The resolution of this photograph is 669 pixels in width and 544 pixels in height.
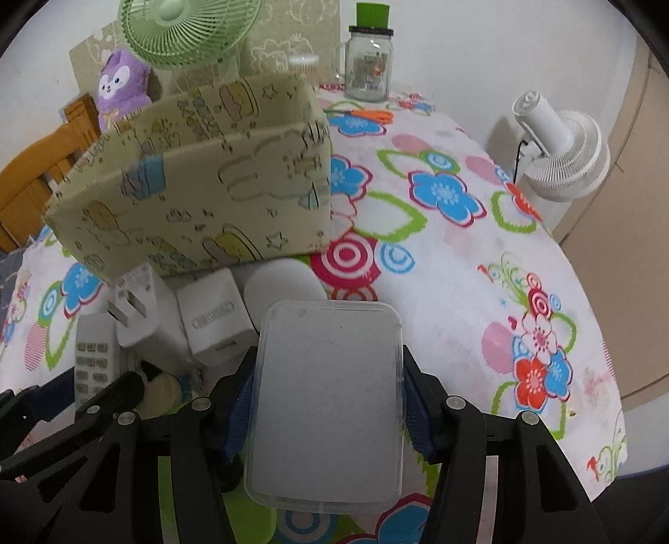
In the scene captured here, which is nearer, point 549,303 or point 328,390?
point 328,390

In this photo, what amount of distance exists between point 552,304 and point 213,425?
0.812ft

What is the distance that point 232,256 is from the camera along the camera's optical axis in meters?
0.169

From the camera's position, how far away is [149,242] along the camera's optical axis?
0.138 m

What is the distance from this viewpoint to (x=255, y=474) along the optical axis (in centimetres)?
7.2

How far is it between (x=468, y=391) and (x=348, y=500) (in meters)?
0.103

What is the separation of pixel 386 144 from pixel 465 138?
14.6cm

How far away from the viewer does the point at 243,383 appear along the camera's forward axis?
8.3cm

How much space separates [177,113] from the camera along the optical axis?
19.3cm

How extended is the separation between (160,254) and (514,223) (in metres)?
0.309

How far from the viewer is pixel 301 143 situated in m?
0.115

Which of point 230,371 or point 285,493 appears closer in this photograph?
point 285,493

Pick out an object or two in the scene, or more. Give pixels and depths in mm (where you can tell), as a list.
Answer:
- flowered cloth (459, 256): 193 mm
- green lid (373, 16)
- white fan (559, 157)
- clear lidded plastic box (330, 359)
- green fan (187, 22)

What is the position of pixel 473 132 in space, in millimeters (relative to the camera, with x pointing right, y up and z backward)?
(388, 393, -593)

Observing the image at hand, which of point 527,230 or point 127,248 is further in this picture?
point 527,230

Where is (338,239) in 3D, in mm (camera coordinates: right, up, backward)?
(3, 24, -200)

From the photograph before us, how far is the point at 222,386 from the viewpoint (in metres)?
0.080

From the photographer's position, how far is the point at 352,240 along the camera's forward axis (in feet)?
0.656
